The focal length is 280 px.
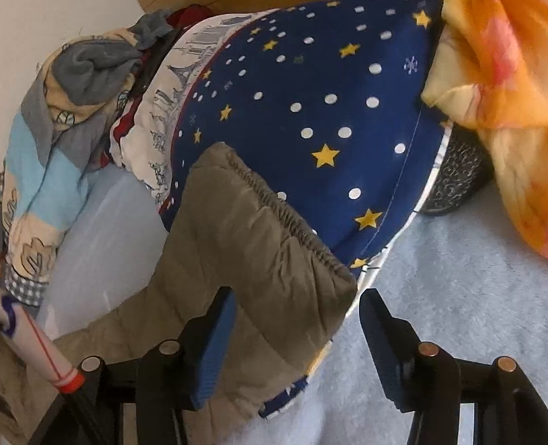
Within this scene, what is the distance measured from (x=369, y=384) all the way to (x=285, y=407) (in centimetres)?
6.3

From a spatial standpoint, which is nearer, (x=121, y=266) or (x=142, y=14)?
(x=121, y=266)

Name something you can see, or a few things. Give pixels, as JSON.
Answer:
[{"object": "navy star-print pillow", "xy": [324, 88]}, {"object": "orange cloth", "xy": [544, 88]}]

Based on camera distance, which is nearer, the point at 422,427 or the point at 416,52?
the point at 422,427

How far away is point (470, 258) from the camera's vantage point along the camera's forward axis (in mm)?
158

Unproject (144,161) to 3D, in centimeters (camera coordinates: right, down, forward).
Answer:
(-20.9, -9.6, 40.9)

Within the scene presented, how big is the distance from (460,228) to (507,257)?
0.043 metres

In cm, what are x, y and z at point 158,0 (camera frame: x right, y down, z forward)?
(-37.4, -67.7, 60.9)

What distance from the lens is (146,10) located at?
69.8cm

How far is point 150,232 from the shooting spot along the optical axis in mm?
352

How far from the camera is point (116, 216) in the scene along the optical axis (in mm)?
424

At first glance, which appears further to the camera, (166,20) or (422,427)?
(166,20)

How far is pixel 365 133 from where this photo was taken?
151 millimetres

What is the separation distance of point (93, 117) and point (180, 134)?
0.318 meters

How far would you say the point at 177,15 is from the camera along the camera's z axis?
0.497 m

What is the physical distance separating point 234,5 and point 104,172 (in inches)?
18.78

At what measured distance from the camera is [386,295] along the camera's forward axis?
0.176 meters

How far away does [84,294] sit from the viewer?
366 millimetres
